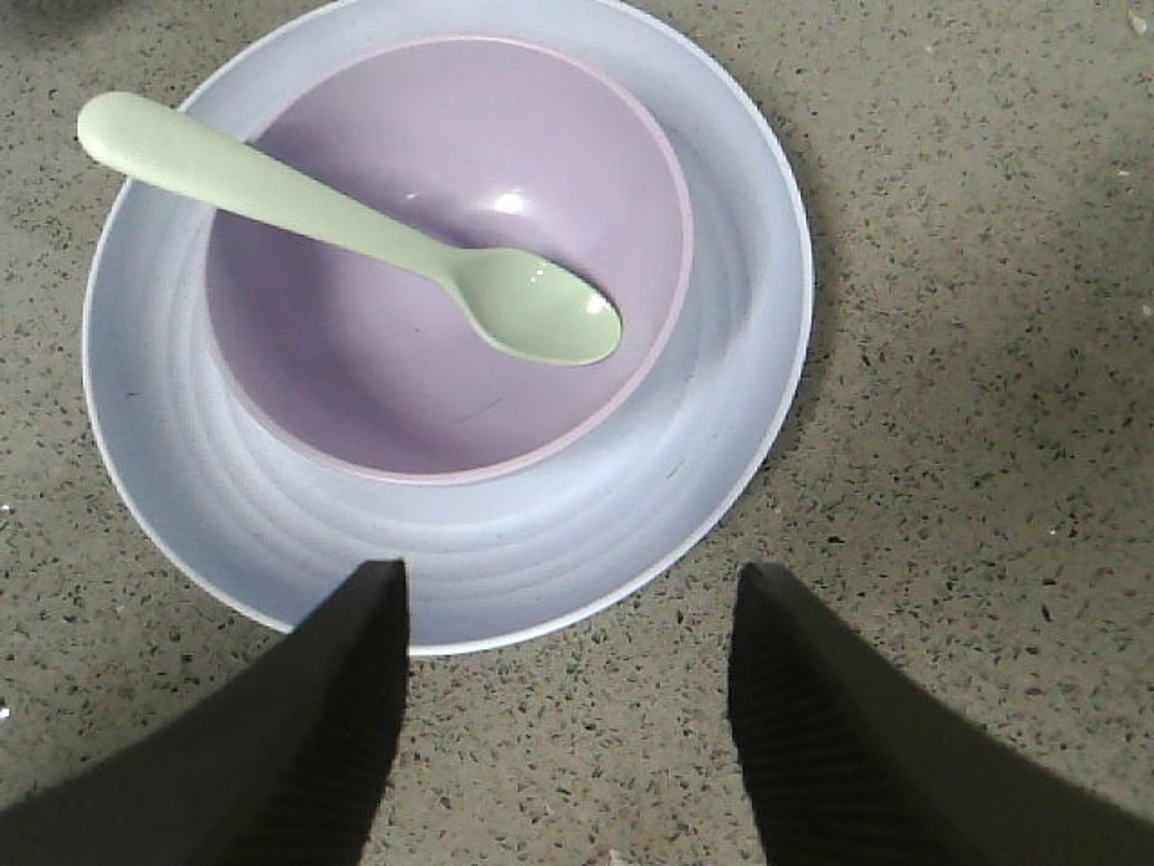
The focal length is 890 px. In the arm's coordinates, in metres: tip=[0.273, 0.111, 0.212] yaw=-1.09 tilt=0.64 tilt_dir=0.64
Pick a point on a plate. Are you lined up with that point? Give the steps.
Plate: pixel (518, 554)
Where the gripper would land, going straight down: (621, 637)
Offset right in the picture ≈ -0.028 m
Offset up in the picture ≈ 0.022 m
Picture right, in the arm's axes = (cos(yaw), sin(yaw)) = (cos(-1.09), sin(-1.09)) = (0.462, -0.887)
Picture up, in the arm's axes = (-sin(yaw), cos(yaw)) = (0.887, 0.462)
Move = offset right × picture right + offset up × picture up = -0.028 × (0.462, -0.887) + 0.022 × (0.887, 0.462) = (0.007, 0.035) m
New position = tip + move = (0.273, 0.111) + (0.007, 0.035) = (0.280, 0.146) m
Length of the move = √(0.007² + 0.035²) = 0.036 m
Lined up (within 0.02 m)? 0.036 ≥ 0.02, so no
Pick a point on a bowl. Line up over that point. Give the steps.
Bowl: pixel (482, 139)
Where the gripper would land, going straight down: (621, 637)
Offset right in the picture ≈ -0.045 m
Offset up in the picture ≈ 0.153 m
Picture right, in the arm's axes = (cos(yaw), sin(yaw)) = (cos(-1.09), sin(-1.09)) = (0.462, -0.887)
Picture up, in the arm's axes = (-sin(yaw), cos(yaw)) = (0.887, 0.462)
Move = offset right × picture right + offset up × picture up = -0.045 × (0.462, -0.887) + 0.153 × (0.887, 0.462) = (0.115, 0.111) m
New position = tip + move = (0.273, 0.111) + (0.115, 0.111) = (0.388, 0.222) m
Length of the move = √(0.115² + 0.111²) = 0.160 m
Lined up before moving (within 0.02 m)? 0.160 ≥ 0.02, so no
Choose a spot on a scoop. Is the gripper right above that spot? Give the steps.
Scoop: pixel (534, 311)
Where the gripper would land, going straight down: (621, 637)
Offset right in the picture ≈ -0.027 m
Offset up in the picture ≈ 0.095 m
Picture right, in the arm's axes = (cos(yaw), sin(yaw)) = (cos(-1.09), sin(-1.09)) = (0.462, -0.887)
Picture up, in the arm's axes = (-sin(yaw), cos(yaw)) = (0.887, 0.462)
Move = offset right × picture right + offset up × picture up = -0.027 × (0.462, -0.887) + 0.095 × (0.887, 0.462) = (0.072, 0.068) m
New position = tip + move = (0.273, 0.111) + (0.072, 0.068) = (0.345, 0.179) m
Length of the move = √(0.072² + 0.068²) = 0.099 m
Lined up (within 0.02 m)? 0.099 ≥ 0.02, so no
